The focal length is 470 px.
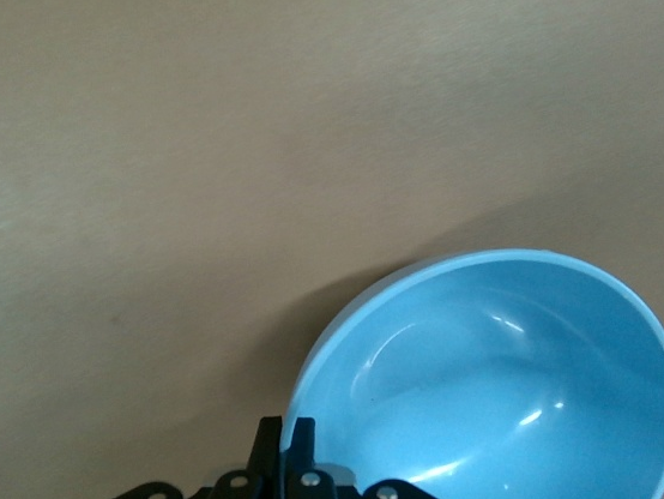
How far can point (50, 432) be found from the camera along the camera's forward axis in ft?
0.58

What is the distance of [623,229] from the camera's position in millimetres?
196

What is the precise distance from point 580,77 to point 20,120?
0.21 meters

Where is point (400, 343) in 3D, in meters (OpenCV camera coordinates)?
(0.026, 0.036, 0.176)

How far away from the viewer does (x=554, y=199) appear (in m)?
0.19

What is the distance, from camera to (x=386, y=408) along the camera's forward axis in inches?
7.05

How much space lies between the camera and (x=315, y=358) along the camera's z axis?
13.8 cm

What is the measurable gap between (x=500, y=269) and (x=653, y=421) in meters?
0.07

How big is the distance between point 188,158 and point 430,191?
0.302 ft

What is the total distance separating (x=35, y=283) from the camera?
0.552ft

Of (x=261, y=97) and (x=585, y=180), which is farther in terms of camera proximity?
(x=585, y=180)

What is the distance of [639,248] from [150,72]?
206mm

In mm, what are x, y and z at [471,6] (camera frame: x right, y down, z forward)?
(51, -88, 173)

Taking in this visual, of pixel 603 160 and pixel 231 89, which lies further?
pixel 603 160

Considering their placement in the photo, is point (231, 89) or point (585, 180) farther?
point (585, 180)

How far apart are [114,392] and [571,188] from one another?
200mm

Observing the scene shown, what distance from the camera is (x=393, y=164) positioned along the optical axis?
0.18m

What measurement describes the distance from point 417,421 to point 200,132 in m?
0.14

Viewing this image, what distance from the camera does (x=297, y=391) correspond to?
139 millimetres

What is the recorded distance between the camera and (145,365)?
0.585ft

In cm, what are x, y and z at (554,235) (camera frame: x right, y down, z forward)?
(9.1, -0.6, 19.2)
